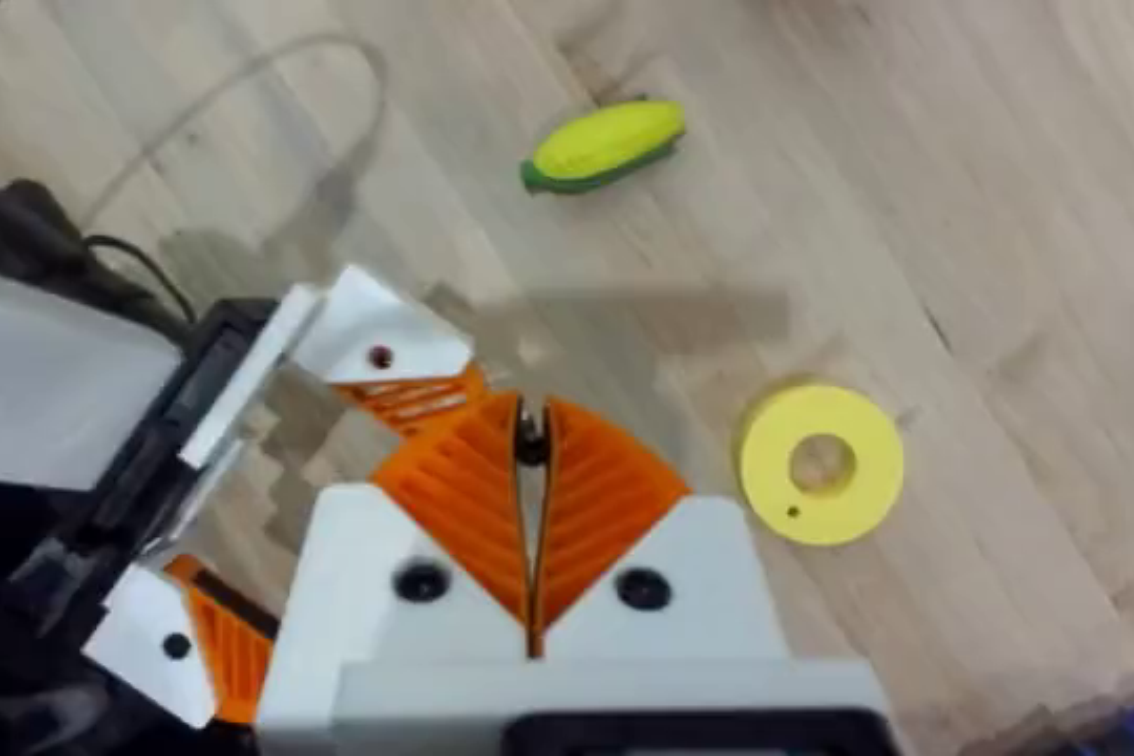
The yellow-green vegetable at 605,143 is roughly thirty-nine millimetres across.
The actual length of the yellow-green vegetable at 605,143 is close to ninety-one millimetres.
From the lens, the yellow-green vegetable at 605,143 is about three hundred ninety-eight millimetres away.
